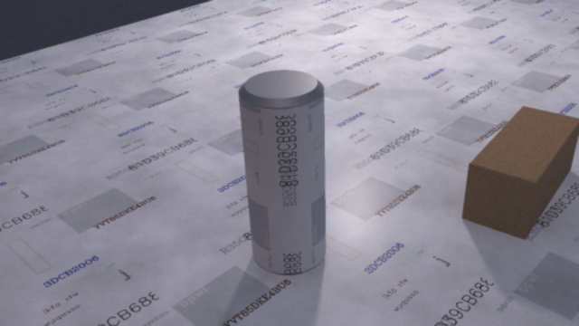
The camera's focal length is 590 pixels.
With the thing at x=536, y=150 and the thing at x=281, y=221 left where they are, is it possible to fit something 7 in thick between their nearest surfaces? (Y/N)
N
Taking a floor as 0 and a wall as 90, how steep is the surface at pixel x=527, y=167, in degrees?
0
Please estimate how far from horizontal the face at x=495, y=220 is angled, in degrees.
90
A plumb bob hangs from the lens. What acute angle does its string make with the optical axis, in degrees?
60
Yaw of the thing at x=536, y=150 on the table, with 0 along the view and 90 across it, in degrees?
38
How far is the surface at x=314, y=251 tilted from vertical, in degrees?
0
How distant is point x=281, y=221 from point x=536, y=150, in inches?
8
